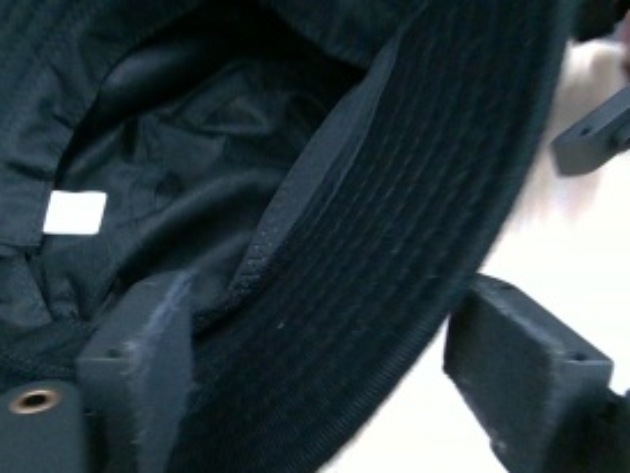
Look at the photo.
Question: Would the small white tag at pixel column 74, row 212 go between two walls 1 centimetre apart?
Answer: no

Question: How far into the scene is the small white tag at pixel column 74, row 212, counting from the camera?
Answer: 252 millimetres

